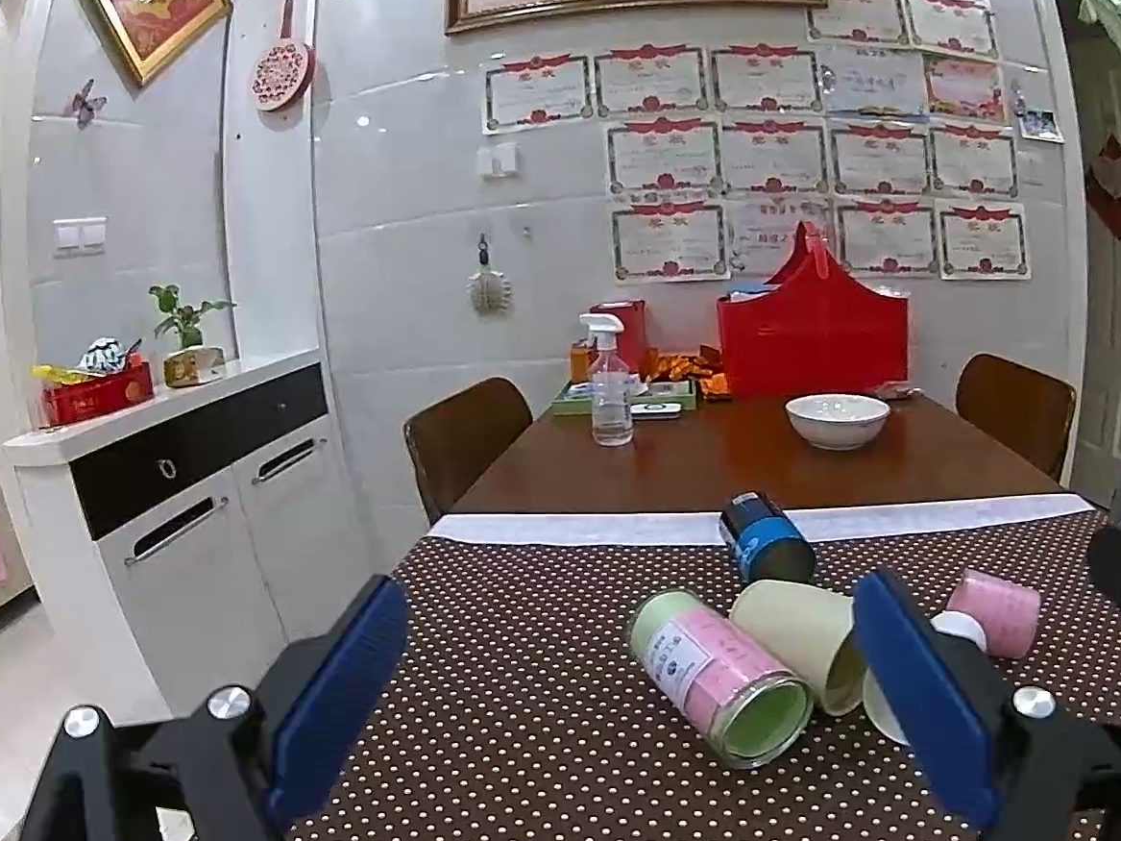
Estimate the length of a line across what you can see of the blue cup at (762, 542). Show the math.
Actual size ≈ 6.6 cm
Endpoints: (732, 554), (799, 529)
Size in the image = √((799 - 732)² + (554 - 529)²) = 72 px
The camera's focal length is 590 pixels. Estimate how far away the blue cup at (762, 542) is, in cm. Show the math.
Depth = focal length · actual size / size in the image = 590 · 6.6 / 72 = 54.1 cm
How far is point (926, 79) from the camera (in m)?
1.23
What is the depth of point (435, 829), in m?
0.28
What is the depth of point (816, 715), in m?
0.36
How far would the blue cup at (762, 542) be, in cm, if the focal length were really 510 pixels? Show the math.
Depth = focal length · actual size / size in the image = 510 · 6.6 / 72 = 46.8 cm
